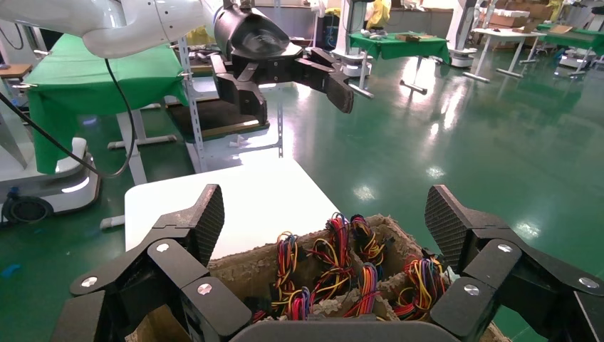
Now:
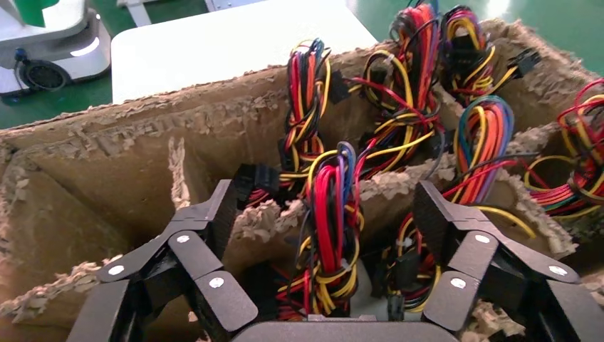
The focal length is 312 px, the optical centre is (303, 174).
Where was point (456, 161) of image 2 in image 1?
[360, 292]
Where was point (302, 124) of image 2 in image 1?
[284, 276]
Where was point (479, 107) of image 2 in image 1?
[363, 267]
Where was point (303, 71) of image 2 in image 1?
[285, 250]
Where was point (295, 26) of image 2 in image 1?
[269, 186]
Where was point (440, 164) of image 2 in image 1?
[352, 294]
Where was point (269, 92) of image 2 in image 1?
[266, 257]
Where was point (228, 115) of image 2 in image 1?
[244, 270]
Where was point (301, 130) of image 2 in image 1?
[284, 279]
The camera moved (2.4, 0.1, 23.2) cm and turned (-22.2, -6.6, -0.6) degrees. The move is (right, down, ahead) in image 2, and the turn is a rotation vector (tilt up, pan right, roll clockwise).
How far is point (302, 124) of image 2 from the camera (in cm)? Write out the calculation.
Match in image 1: (284, 276)
Lens distortion: small
Without the rotation = (284, 276) rotated by (22.2, 6.6, 0.6) degrees = (320, 152)
Shift in y = 152 - 124 = 28 px
Pixels from centre = 152 - 174 = -22 px
Depth = (focal length * move down - pixels from centre * move ahead) / shift = (312 * 0.1 - (-22) * 23.2) / 28 = (31.2 - (-510.4)) / 28 = 541.6 / 28 = 19.3 cm
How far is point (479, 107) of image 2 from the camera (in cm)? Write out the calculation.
Match in image 1: (363, 267)
Lens distortion: small
Without the rotation = (363, 267) rotated by (22.2, 6.6, 0.6) degrees = (398, 145)
Shift in x = 398 - 479 = -81 px
Pixels from centre = 398 - 303 = 95 px
Depth = (focal length * move right - pixels from centre * move ahead) / shift = (312 * 2.4 - 95 * 23.2) / (-81) = (748.8 - 2204) / (-81) = -1455.2 / (-81) = 18.0 cm
